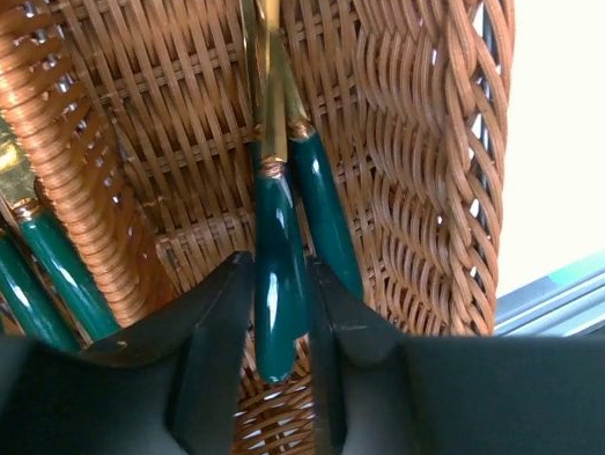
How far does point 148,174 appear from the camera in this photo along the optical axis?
0.481 ft

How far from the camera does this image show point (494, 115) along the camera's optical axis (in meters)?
0.12

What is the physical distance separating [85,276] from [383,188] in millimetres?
109

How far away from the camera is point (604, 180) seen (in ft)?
0.79

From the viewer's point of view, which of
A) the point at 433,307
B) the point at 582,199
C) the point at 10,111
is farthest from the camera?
the point at 582,199

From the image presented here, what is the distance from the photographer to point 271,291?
0.14 metres

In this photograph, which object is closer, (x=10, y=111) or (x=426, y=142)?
(x=10, y=111)

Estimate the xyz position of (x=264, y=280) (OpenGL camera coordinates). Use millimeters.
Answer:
(-12, -16, -139)

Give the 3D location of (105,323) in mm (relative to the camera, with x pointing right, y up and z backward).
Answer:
(-68, -33, -156)

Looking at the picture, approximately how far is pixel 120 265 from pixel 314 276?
51 mm

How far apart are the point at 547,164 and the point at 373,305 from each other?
4.28 inches

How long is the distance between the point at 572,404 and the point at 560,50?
0.20m

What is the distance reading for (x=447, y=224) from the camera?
14.0 centimetres

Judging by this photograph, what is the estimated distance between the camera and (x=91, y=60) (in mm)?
125

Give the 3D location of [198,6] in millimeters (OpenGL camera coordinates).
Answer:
(-30, 63, -126)

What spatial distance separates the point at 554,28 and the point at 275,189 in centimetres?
13.6

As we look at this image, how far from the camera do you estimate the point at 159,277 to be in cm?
13.7

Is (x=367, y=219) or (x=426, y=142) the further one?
(x=367, y=219)

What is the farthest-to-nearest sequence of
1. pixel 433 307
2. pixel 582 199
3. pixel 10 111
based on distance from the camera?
pixel 582 199 → pixel 433 307 → pixel 10 111

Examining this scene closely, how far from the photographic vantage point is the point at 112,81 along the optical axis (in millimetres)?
129

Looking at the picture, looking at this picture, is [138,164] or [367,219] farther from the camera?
[367,219]

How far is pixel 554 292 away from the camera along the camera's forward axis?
0.29 metres

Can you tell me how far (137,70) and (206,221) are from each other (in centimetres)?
5.5
